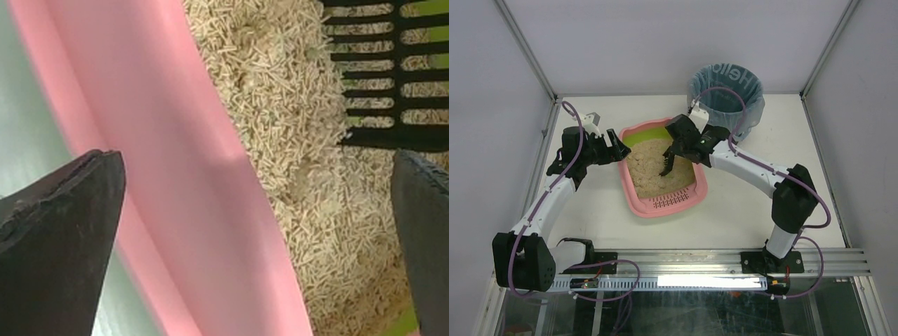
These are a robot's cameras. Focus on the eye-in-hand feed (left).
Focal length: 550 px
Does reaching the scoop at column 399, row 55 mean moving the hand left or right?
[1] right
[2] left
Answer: 1
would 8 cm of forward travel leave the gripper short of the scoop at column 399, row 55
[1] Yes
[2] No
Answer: 1
